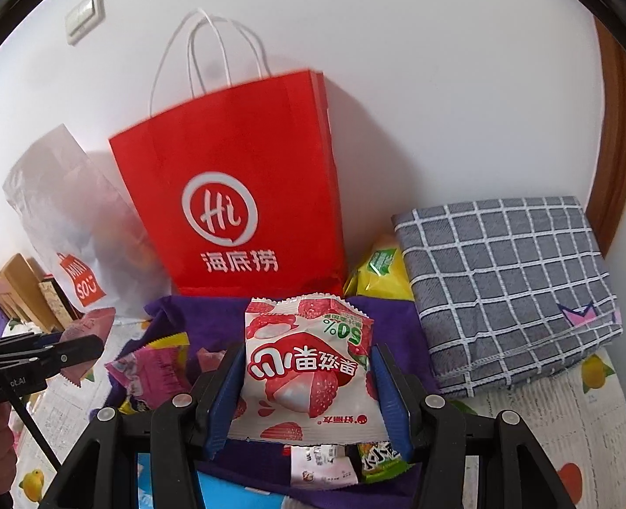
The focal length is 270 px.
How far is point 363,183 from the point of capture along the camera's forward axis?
33.8 centimetres

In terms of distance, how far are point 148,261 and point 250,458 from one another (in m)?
0.288

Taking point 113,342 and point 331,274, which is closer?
point 331,274

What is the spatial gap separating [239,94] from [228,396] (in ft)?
0.712

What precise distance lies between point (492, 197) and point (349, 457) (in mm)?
365

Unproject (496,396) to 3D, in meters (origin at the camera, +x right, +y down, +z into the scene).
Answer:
(0.186, 0.137, 0.196)

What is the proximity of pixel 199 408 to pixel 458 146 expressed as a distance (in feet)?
1.201

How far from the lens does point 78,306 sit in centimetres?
32.8

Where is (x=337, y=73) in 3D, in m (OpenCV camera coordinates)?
(0.029, -0.209, 0.260)

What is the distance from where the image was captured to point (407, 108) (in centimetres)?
27.5

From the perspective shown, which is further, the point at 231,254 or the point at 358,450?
the point at 231,254

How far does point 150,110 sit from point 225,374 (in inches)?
14.59

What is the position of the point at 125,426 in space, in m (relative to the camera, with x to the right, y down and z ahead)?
(-0.060, 0.053, 0.057)

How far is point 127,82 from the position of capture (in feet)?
0.837

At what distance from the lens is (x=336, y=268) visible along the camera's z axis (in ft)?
0.959

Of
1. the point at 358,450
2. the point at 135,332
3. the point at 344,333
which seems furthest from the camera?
the point at 135,332

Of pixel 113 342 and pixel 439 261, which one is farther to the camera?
pixel 113 342

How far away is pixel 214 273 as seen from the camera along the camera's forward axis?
312 mm

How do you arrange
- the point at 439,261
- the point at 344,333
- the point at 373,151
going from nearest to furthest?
the point at 344,333 < the point at 439,261 < the point at 373,151

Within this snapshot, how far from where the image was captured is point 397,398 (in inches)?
2.98

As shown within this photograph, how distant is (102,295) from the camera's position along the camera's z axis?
0.303 meters

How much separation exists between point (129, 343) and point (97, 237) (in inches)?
5.57

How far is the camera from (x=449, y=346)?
21.9 centimetres
